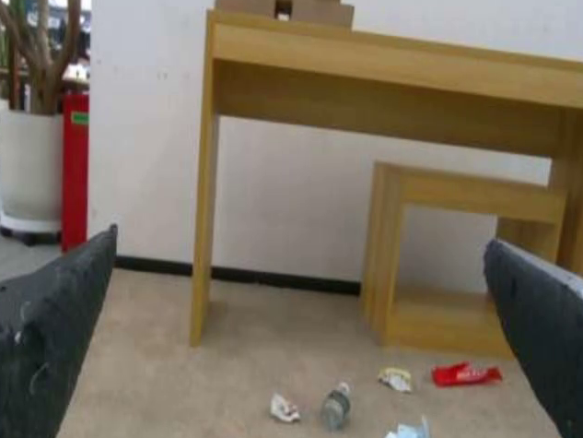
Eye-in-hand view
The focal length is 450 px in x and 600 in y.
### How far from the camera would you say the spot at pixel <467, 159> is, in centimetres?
Roughly 208.3 centimetres from the viewpoint.

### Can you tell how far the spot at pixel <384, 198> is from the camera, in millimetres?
It's 1731 millimetres away.

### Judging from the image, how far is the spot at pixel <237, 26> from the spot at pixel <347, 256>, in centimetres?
Approximately 100.1 centimetres.

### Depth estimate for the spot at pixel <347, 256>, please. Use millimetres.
Somewhere near 2051 millimetres.

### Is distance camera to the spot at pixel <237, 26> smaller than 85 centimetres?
No

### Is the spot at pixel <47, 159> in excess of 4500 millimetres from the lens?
No

